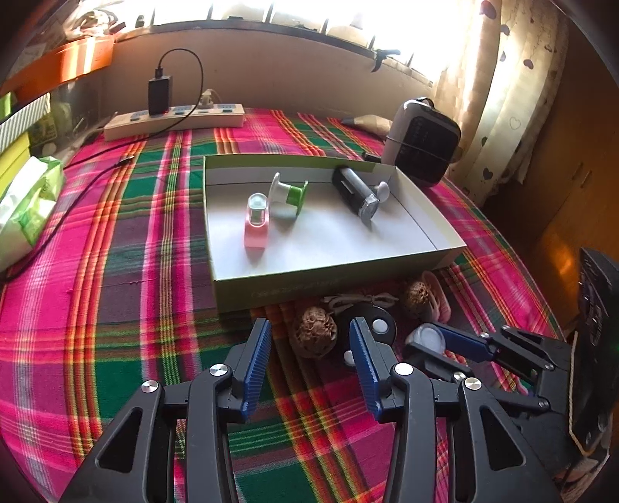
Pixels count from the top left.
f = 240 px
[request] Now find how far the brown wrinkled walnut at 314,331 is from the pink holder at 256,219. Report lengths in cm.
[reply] I get 9.7 cm.
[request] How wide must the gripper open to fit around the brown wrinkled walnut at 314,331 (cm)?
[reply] That'd be about 3.0 cm.
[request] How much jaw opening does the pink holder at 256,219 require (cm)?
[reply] I'd put it at 1.7 cm.
